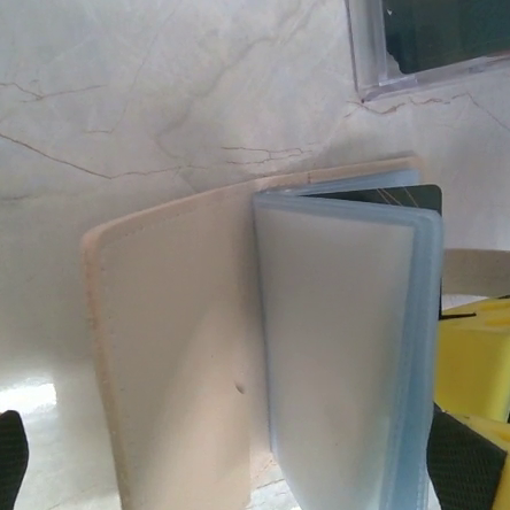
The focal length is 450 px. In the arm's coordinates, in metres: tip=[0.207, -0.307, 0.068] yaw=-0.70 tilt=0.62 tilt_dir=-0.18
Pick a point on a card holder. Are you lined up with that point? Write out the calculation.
Card holder: pixel (208, 371)
Where the gripper would land if lowered vertically: (151, 375)
Offset right in the picture ≈ 0.021 m
Offset up in the picture ≈ -0.005 m
Picture right, in the arm's axes = (cos(yaw), sin(yaw)) = (cos(-0.70), sin(-0.70)) = (0.765, -0.644)
Picture up, in the arm's axes = (-sin(yaw), cos(yaw)) = (0.644, 0.765)
Move = offset right × picture right + offset up × picture up = 0.021 × (0.765, -0.644) + (-0.005) × (0.644, 0.765) = (0.013, -0.017) m
New position = tip + move = (0.207, -0.307) + (0.013, -0.017) = (0.220, -0.324) m
Distance to move = √(0.013² + (-0.017)²) = 0.021 m
Lined up (within 0.02 m)? 0.021 ≥ 0.02, so no
